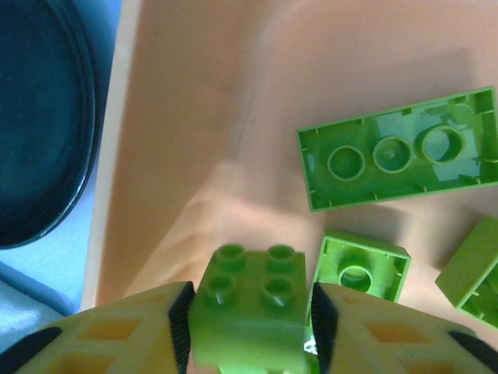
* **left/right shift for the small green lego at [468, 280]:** right: 7.2 cm
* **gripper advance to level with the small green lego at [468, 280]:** 0.9 cm
